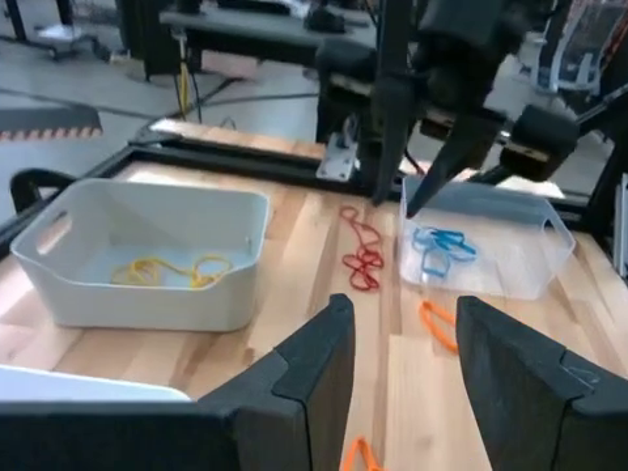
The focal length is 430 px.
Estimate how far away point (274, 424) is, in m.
0.045
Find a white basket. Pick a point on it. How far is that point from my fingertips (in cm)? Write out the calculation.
Where the fingertips would meet: at (408, 313), depth ≈ 11.0 cm
White basket: at (113, 221), depth ≈ 45.5 cm
Ahead = object depth − fingertip depth = 45.5 − 11.0 = 34.5 cm
Right of the fingertips ≈ -28.6 cm
Down from the fingertips ≈ -3.8 cm
Total distance = √(ahead² + right² + down²) = √(34.5² + (-28.6)² + (-3.8)²) = 45.0 cm
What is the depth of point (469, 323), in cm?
9.5
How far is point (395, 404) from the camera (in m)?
0.360
